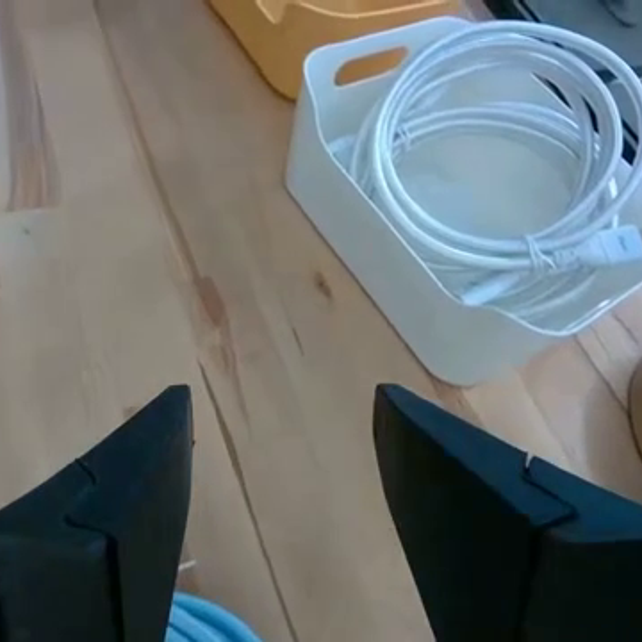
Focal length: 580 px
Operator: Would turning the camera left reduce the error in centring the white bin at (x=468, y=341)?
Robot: No.
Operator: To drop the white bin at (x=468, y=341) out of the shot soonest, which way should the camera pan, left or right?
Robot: Left.
